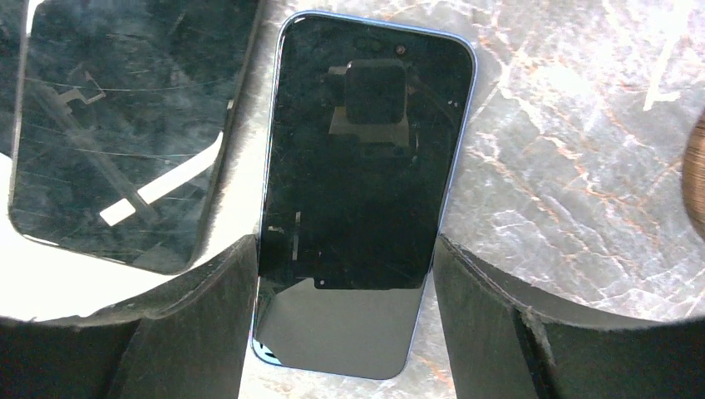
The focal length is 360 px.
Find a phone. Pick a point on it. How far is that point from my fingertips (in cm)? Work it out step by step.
Where the fingertips would meet: pixel (346, 241), depth ≈ 15.0 cm
Phone: pixel (366, 150), depth ≈ 13.9 cm
Forward = object depth - fingertip depth = 13.9 - 15.0 = -1.1 cm
Right of the fingertips ≈ 0.8 cm
Down from the fingertips ≈ -3.6 cm
Distance = sqrt(forward^2 + right^2 + down^2) = sqrt((-1.1)^2 + 0.8^2 + (-3.6)^2) = 3.8 cm
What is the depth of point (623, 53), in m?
0.133
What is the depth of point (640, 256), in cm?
15.4
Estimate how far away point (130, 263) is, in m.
0.146
